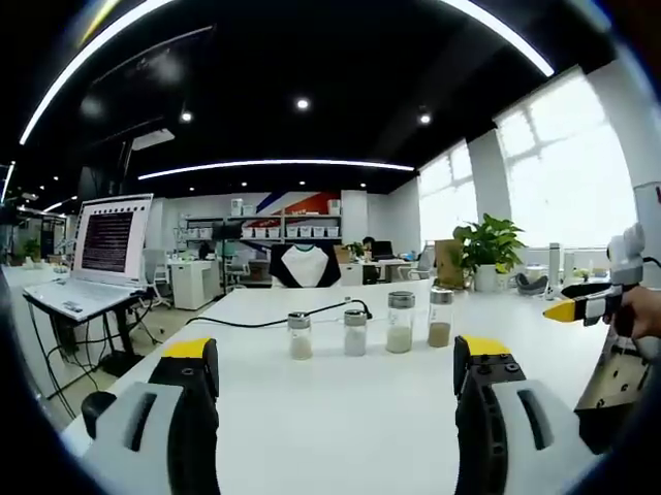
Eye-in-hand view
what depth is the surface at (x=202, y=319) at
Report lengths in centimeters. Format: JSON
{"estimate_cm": 52.4}
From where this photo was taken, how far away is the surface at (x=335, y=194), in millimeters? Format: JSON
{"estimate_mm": 5522}
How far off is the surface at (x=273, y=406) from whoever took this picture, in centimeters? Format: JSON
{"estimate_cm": 22.1}
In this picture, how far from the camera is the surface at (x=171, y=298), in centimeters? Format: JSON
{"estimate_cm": 270.8}
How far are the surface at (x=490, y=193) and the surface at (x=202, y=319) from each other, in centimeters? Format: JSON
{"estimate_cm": 316.1}
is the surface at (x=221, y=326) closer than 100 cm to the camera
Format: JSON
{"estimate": true}
